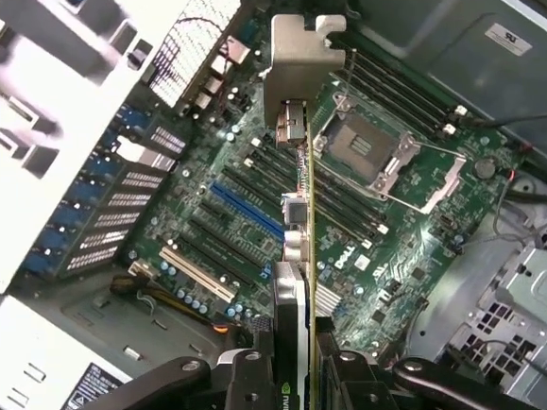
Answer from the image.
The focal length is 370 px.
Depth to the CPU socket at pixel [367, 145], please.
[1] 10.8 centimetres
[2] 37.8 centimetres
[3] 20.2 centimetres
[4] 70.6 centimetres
2
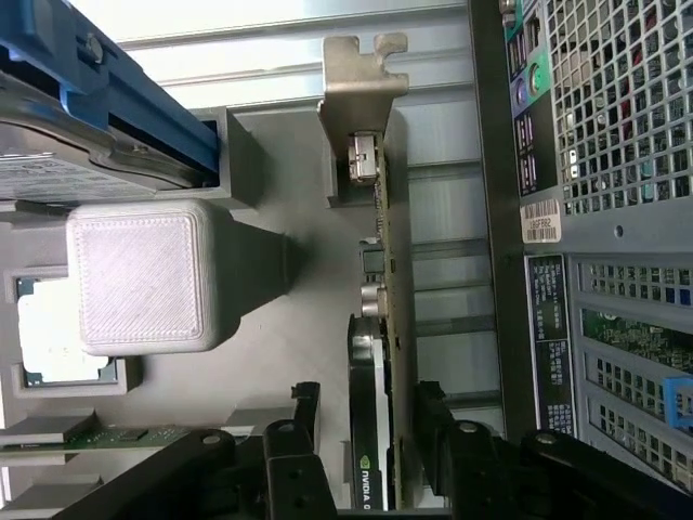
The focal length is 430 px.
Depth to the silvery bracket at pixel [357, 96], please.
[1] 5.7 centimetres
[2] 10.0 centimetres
2
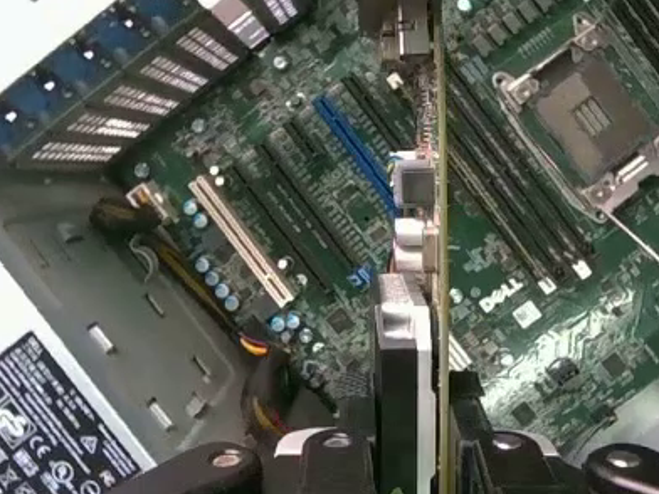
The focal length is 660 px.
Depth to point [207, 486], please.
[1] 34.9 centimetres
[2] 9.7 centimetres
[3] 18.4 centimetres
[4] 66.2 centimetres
2
